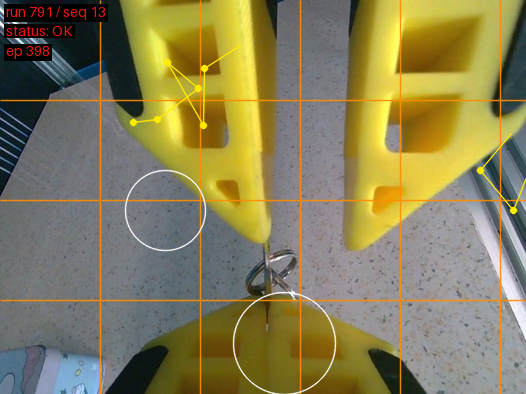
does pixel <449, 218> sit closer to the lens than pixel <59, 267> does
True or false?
true

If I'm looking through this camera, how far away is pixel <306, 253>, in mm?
around 313 mm

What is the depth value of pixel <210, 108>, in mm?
around 64 mm

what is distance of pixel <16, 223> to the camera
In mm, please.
around 518 mm

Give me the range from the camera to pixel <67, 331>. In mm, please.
around 370 mm

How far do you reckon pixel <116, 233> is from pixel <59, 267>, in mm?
around 94 mm

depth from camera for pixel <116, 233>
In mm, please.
around 422 mm

